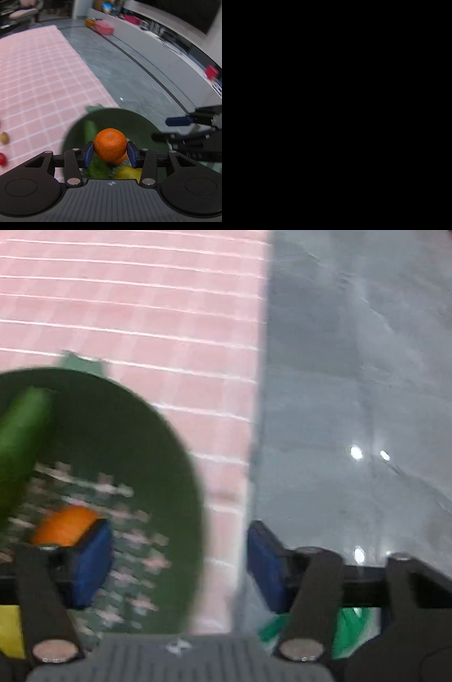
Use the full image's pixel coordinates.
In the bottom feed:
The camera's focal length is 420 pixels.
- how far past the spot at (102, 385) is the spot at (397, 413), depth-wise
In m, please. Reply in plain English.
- Subtracting the depth of the spot at (102, 385) from that of the spot at (397, 413) gives 0.658m.
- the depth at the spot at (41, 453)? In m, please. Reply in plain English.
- Relative to the camera, the spot at (41, 453) sits at a depth of 0.223m.
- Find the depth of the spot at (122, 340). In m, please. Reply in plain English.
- The spot at (122, 340) appears at a camera distance of 0.354m.
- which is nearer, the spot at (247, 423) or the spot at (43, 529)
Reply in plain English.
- Of the spot at (247, 423) and the spot at (43, 529), the lower depth value goes to the spot at (43, 529).
